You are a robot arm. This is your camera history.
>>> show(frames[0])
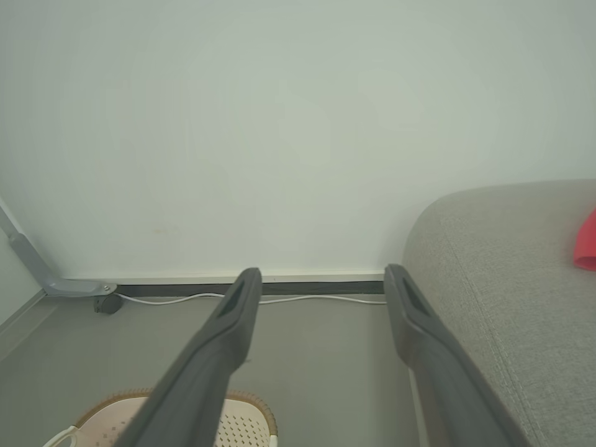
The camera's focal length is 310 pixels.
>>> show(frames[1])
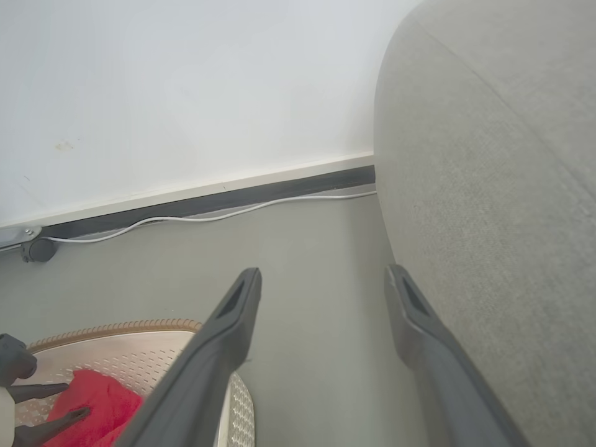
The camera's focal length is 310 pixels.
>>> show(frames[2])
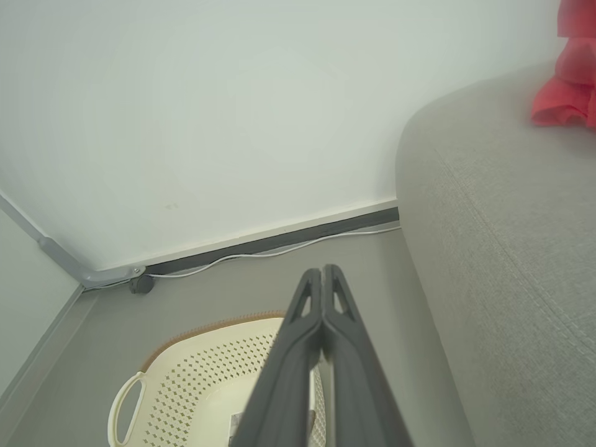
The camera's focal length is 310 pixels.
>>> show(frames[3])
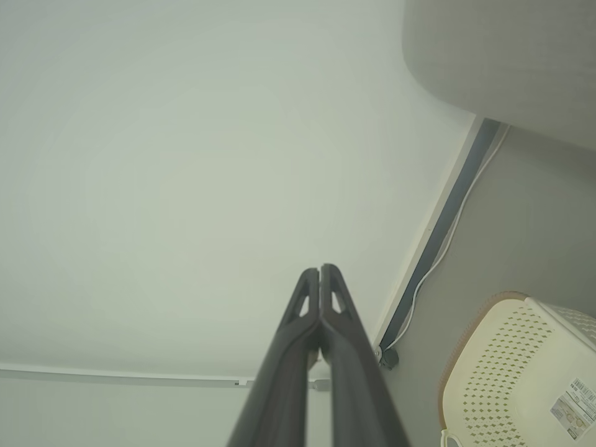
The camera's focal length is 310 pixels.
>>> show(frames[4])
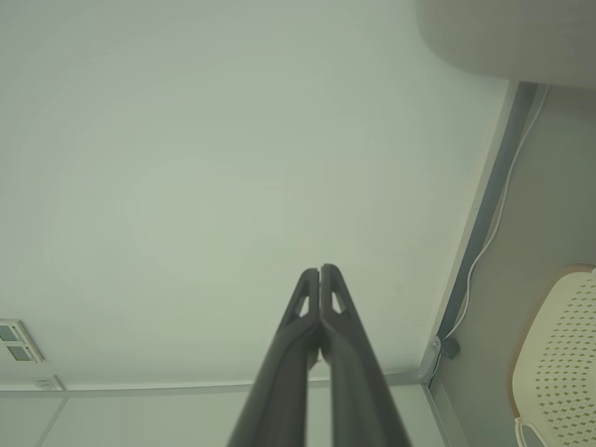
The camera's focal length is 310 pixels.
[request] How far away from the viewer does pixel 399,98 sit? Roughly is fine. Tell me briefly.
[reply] Along the camera's viewing axis, pixel 399,98 is 24 inches out.
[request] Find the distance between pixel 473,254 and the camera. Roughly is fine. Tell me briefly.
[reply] Pixel 473,254 sits 32 inches from the camera.
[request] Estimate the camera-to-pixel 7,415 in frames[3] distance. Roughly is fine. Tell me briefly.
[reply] From the lens, pixel 7,415 in frames[3] is about 31 inches away.
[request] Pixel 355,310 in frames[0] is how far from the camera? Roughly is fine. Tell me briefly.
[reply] Pixel 355,310 in frames[0] has a depth from the camera of 28 inches.
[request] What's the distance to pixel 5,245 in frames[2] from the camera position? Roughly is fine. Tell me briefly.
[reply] Pixel 5,245 in frames[2] appears at a camera distance of 30 inches.
